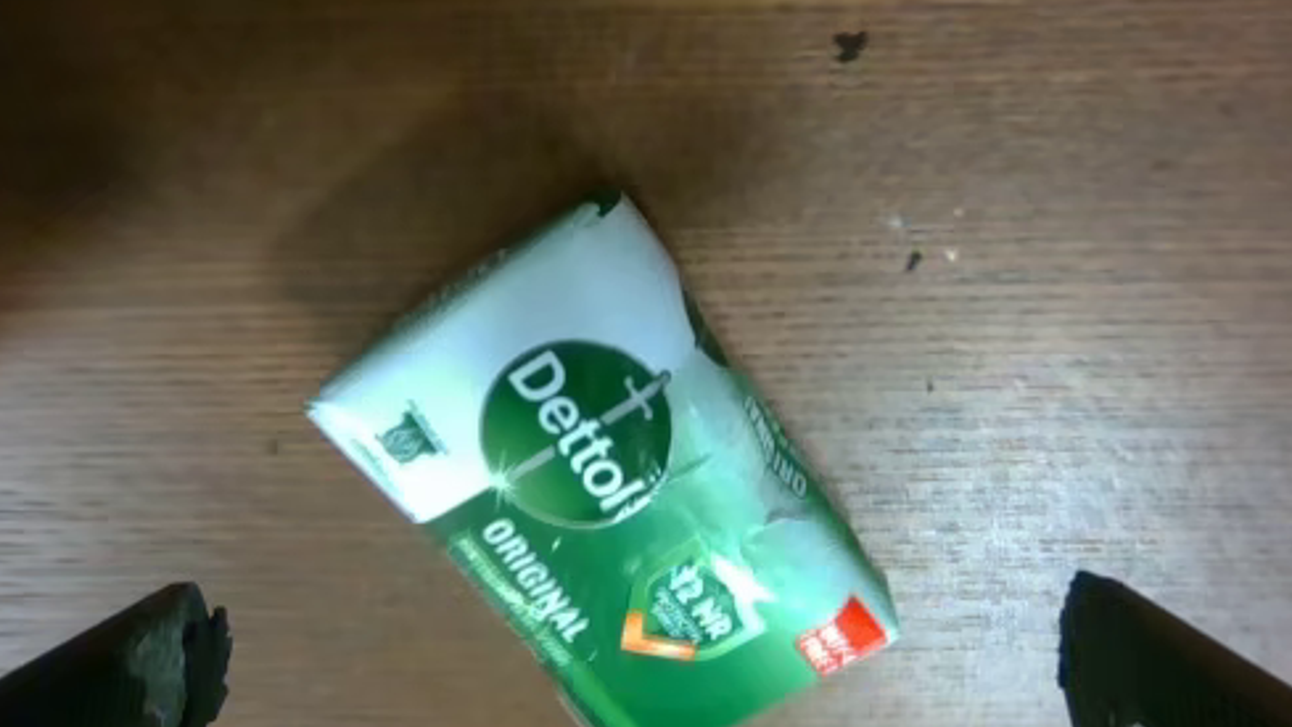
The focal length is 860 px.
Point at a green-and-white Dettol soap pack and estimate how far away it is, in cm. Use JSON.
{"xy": [548, 416], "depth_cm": 12.1}
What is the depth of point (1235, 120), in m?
0.137
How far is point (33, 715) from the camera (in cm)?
6.7
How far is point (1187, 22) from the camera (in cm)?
13.3
